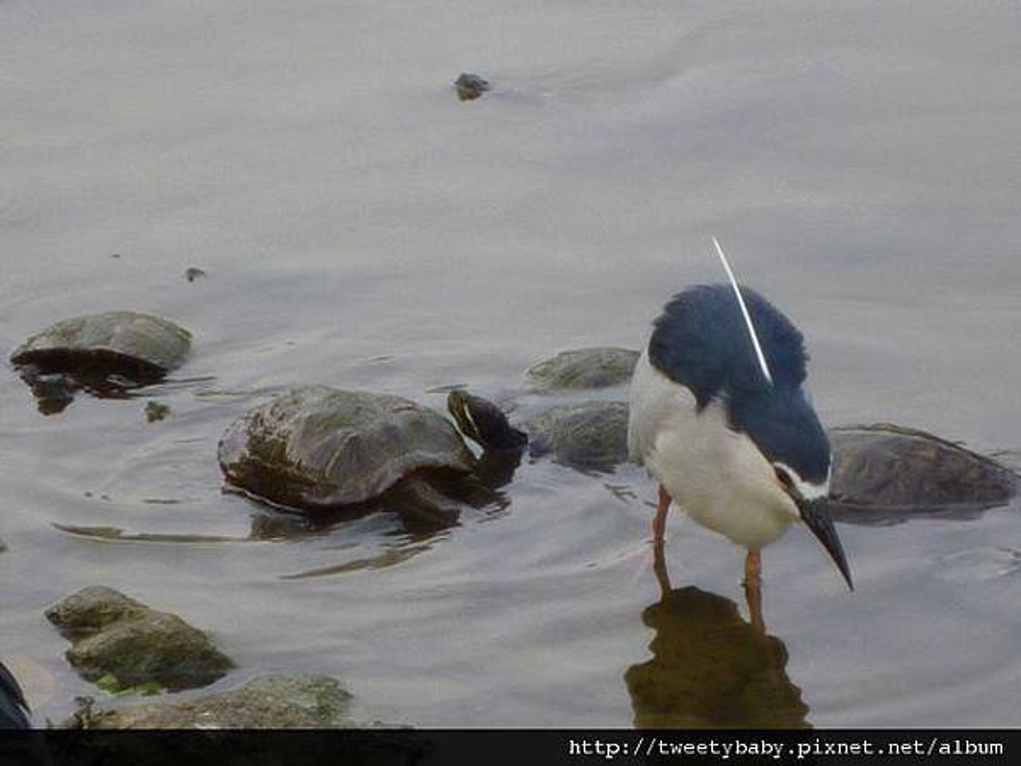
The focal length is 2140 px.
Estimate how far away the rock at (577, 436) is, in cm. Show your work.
Opposite edges: (528, 436), (627, 436)
True span ≈ 34.8 cm
Span in pixels = 627 - 528 = 99 px
Depth = focal length · true span / span in pixels = 2140 · 34.8 / 99 = 752.2 cm
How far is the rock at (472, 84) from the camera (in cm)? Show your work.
Opposite edges: (454, 86), (490, 86)
True span ≈ 17.5 cm
Span in pixels = 490 - 454 = 36 px
Depth = focal length · true span / span in pixels = 2140 · 17.5 / 36 = 1040.3 cm
